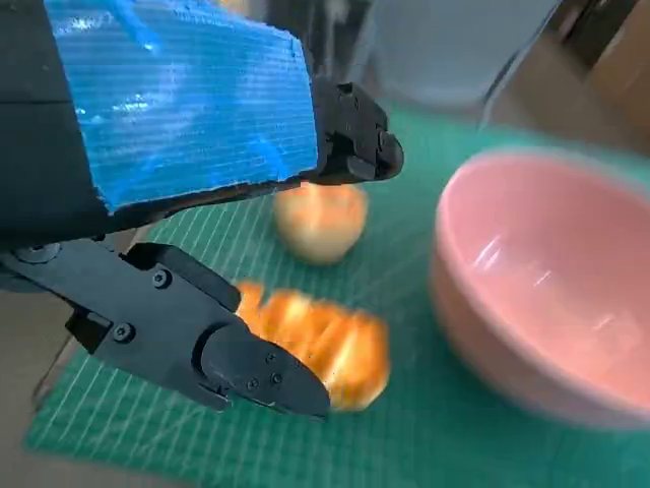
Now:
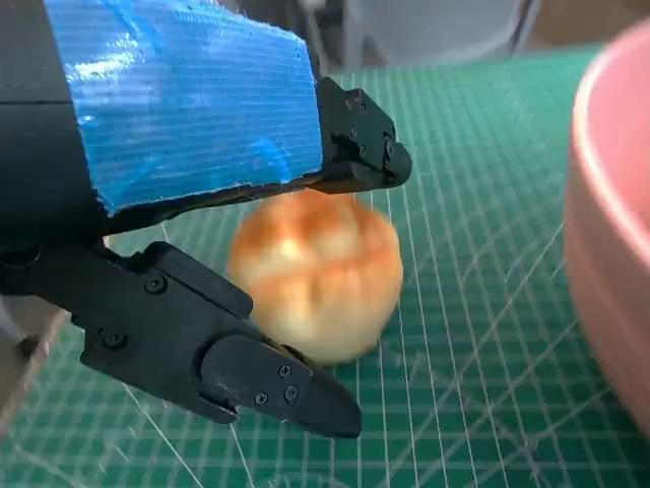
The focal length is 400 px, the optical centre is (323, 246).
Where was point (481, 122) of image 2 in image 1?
[428, 158]
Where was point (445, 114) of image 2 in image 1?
[408, 145]
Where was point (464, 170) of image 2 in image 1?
[408, 184]
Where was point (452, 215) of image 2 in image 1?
[393, 207]
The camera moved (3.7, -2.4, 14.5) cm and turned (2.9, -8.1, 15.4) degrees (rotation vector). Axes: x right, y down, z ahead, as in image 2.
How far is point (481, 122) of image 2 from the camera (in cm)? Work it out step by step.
Same point in image 1: (428, 158)
Lens distortion: small
Without the rotation = (428, 158) rotated by (-2.9, 8.1, -15.4) degrees = (463, 142)
Parallax in y = 142 - 122 = 20 px
Pixels from centre = 142 - 246 = -104 px
Depth = (focal length * move down - pixels from centre * move ahead) / parallax = (400 * (-2.4) - (-104) * 14.5) / 20 = (-960 - (-1508)) / 20 = 548 / 20 = 27.4 cm
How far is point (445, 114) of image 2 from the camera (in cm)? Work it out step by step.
Same point in image 1: (408, 145)
Lens distortion: small
Without the rotation = (408, 145) rotated by (-2.9, 8.1, -15.4) degrees = (439, 136)
Parallax in y = 136 - 114 = 22 px
Pixels from centre = 136 - 246 = -110 px
Depth = (focal length * move down - pixels from centre * move ahead) / parallax = (400 * (-2.4) - (-110) * 14.5) / 22 = (-960 - (-1595)) / 22 = 635 / 22 = 28.9 cm
